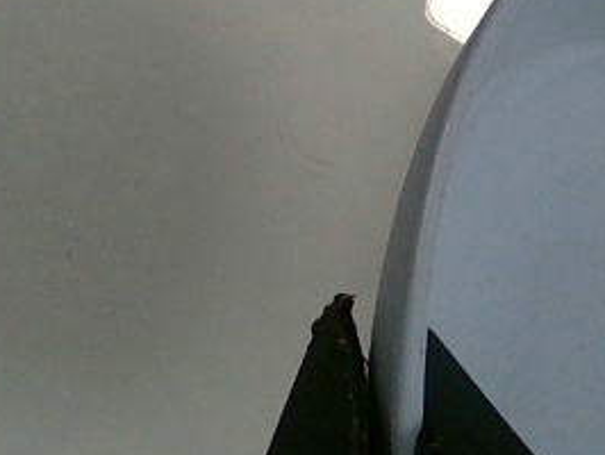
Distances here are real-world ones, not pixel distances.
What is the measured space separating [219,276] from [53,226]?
72 millimetres

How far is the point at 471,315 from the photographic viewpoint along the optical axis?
0.129 meters

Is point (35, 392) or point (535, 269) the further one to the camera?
point (35, 392)

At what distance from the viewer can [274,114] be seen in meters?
0.410

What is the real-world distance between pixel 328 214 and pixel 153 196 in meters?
0.087

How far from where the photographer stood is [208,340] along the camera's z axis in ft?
1.184

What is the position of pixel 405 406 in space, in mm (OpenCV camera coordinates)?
(9, 16, 83)

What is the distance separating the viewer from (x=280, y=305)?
1.263 ft

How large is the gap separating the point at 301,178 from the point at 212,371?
0.098 metres

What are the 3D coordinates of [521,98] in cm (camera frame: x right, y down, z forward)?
(3.5, -2.1, 14.5)

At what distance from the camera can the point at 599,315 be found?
0.478 feet

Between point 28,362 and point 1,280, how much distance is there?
3.0 centimetres

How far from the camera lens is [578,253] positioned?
147mm

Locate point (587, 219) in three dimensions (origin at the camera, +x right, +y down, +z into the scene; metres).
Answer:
(0.046, -0.002, 0.150)

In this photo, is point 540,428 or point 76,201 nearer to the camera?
point 540,428

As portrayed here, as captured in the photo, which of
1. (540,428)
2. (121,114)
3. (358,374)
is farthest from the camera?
(121,114)

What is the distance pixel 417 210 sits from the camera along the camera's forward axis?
0.096 m

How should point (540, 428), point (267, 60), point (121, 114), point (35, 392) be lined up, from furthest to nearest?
point (267, 60)
point (121, 114)
point (35, 392)
point (540, 428)

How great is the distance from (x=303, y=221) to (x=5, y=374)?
0.478ft

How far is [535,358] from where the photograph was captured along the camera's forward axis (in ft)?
0.442

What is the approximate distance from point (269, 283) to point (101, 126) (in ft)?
0.313

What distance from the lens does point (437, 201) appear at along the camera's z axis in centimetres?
9.7

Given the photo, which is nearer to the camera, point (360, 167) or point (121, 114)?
point (121, 114)
